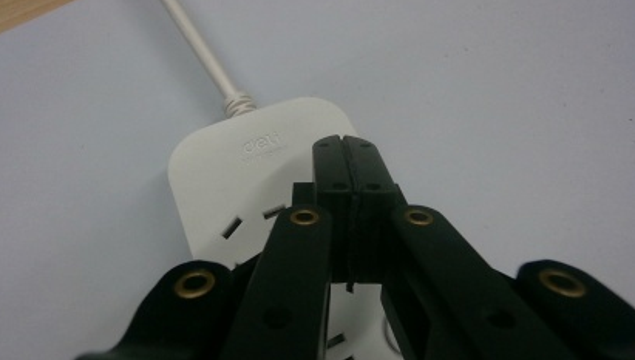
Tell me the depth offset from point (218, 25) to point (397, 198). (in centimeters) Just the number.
-10.3
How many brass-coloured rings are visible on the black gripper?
Four rings.
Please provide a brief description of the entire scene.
A black robotic gripper with its jaws closed extends over a white power strip. The power strip rests on a pale, plain surface, and its white cable runs towards the top of the photo. A small area of a wood-coloured surface is visible in the upper left corner.
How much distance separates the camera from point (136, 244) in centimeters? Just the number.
13.4
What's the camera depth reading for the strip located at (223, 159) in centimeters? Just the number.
11.8
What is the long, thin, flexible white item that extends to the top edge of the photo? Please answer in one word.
Cable
